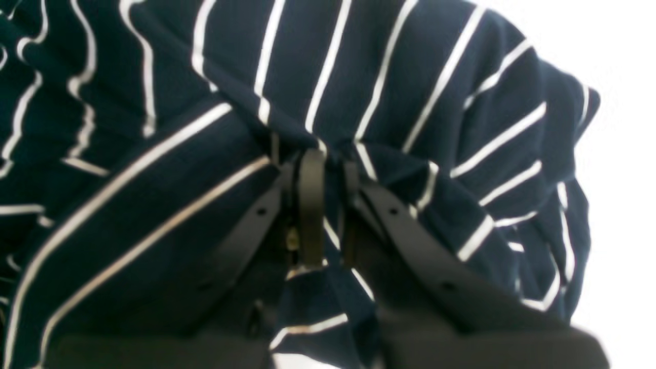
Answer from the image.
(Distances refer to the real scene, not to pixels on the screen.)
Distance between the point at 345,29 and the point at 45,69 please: 122 millimetres.
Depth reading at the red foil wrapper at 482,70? Not in this picture.
